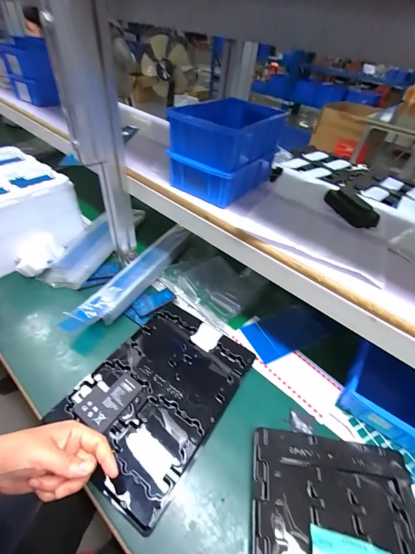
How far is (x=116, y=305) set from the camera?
512 millimetres

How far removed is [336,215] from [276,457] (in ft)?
1.299

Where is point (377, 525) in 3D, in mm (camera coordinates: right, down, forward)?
(217, 318, 334)

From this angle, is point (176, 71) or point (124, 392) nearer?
point (124, 392)

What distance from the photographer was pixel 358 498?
349mm

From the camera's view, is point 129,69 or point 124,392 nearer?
point 124,392

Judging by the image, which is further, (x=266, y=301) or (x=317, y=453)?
(x=266, y=301)

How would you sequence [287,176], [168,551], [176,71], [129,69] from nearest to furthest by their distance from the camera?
[168,551], [287,176], [176,71], [129,69]

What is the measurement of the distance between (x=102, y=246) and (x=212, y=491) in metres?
0.502

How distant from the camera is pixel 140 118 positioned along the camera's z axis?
29.07 inches

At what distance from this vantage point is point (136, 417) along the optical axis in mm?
399

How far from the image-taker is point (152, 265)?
0.598 meters

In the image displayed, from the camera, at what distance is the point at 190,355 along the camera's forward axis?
476mm

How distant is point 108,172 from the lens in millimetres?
496

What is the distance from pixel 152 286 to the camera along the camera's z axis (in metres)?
0.591

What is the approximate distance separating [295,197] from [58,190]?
0.499 m

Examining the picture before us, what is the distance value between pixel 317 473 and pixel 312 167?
0.679 meters

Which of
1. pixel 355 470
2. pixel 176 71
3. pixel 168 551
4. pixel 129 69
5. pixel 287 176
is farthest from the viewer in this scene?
pixel 129 69

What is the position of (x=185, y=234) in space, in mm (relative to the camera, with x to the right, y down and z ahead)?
(-58, -113, 689)

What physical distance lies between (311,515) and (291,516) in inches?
1.09

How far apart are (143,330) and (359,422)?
16.06 inches

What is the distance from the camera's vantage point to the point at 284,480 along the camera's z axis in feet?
1.148

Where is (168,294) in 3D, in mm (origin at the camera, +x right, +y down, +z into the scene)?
(-84, 38, 560)
